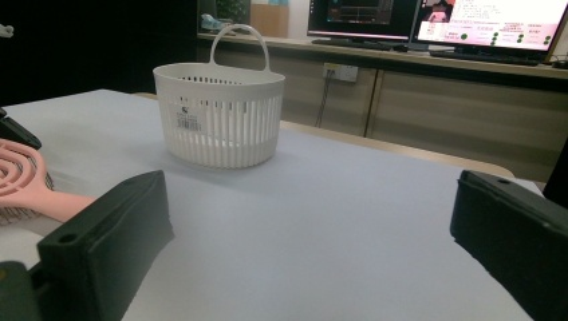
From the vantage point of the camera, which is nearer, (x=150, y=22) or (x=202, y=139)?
(x=202, y=139)

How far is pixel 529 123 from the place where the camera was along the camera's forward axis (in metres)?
1.258

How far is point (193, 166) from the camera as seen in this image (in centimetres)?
34.3

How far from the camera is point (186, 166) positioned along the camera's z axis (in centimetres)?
34.3

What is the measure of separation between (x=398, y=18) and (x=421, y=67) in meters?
0.445

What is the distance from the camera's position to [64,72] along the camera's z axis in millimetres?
1045

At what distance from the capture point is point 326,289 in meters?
0.195

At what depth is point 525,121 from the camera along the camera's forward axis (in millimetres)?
1258

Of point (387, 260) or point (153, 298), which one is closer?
point (153, 298)

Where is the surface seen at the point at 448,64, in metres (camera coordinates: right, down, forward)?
(0.698, -0.403, 1.228)

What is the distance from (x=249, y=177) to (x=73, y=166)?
20.0cm

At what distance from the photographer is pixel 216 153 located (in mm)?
327

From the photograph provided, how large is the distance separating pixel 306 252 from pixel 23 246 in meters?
0.210

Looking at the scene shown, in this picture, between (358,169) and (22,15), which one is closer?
(358,169)

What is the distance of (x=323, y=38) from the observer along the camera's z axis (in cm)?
181.9

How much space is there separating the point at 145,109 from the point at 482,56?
1512mm

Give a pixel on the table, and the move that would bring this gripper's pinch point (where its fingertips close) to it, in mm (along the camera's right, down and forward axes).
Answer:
[335, 221], offset (38, 50, 152)

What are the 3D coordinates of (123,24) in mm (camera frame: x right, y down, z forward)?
(-684, -580, 1238)

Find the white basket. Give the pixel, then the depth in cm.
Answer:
(219, 114), 30.7 cm
